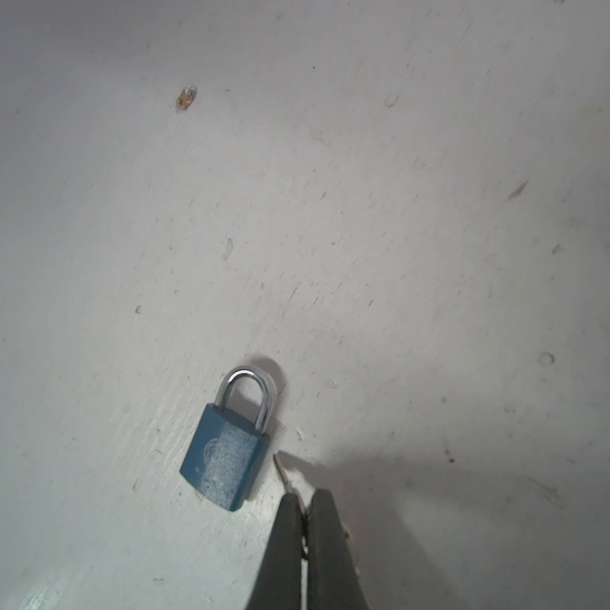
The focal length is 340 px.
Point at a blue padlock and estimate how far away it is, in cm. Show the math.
Pixel: (223, 458)
Endpoints: (199, 421), (266, 448)
Apparent size = √((266 - 199)² + (448 - 421)²) = 72 px
Real size ≈ 2.5 cm
Depth = focal length · real size / apparent size = 340 · 2.5 / 72 = 11.8 cm
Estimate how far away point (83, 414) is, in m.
0.14
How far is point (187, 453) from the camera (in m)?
0.12
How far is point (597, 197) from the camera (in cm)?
9.2
